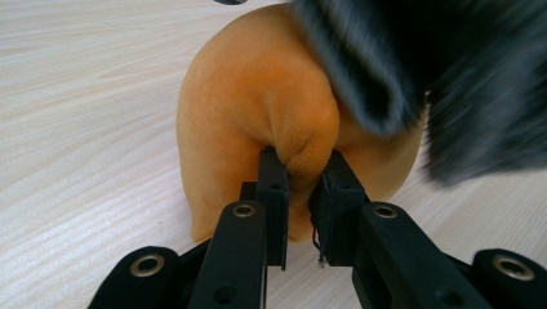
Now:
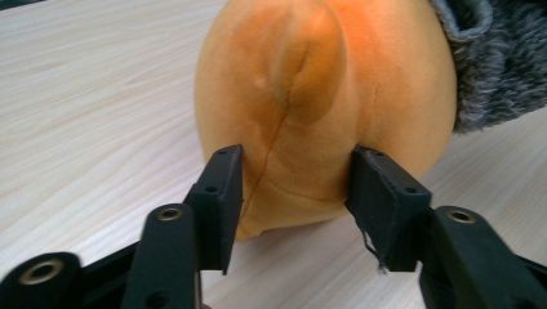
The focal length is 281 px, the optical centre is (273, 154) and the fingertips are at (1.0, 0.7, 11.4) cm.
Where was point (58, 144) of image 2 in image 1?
[21, 133]
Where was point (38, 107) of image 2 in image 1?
[1, 92]
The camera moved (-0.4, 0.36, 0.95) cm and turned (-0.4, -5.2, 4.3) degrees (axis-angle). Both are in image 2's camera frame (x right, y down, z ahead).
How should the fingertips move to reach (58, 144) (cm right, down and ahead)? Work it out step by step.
In image 1: (21, 133)
Lens distortion: small
Without the rotation = (21, 133) rotated by (0.4, 5.2, -4.3) degrees = (63, 149)
Disparity in x = 63 - 58 = 5 px, too small to triangulate
Estimated depth ≈ 19.0 cm
Right of the camera ≈ -14.7 cm
Down from the camera ≈ -0.7 cm
Offset = (right, down, depth) - fingertips = (-14.7, -0.7, 19.0) - (1.0, 0.7, 11.4) = (-15.7, -1.4, 7.6) cm
Between the fingers? no
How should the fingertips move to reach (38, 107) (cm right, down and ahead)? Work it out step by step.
In image 1: (1, 92)
Lens distortion: small
Without the rotation = (1, 92) rotated by (0.4, 5.2, -4.3) degrees = (43, 113)
Disparity in y = 113 - 107 = 6 px, too small to triangulate
Estimated depth ≈ 20.8 cm
Right of the camera ≈ -17.6 cm
Down from the camera ≈ -3.5 cm
Offset = (right, down, depth) - fingertips = (-17.6, -3.5, 20.8) - (1.0, 0.7, 11.4) = (-18.6, -4.2, 9.4) cm
Between the fingers? no
